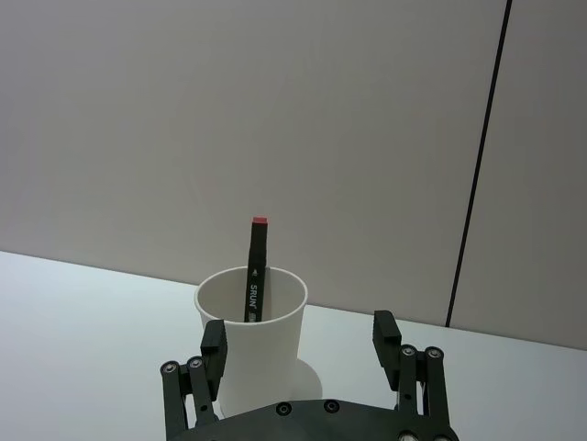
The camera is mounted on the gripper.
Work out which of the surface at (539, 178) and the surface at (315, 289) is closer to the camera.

the surface at (539, 178)

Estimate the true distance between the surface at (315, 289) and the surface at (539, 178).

26.9 centimeters

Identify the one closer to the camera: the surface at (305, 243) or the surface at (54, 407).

the surface at (54, 407)

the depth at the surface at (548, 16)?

31.0 centimeters

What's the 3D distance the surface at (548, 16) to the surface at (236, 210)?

36.2 centimeters

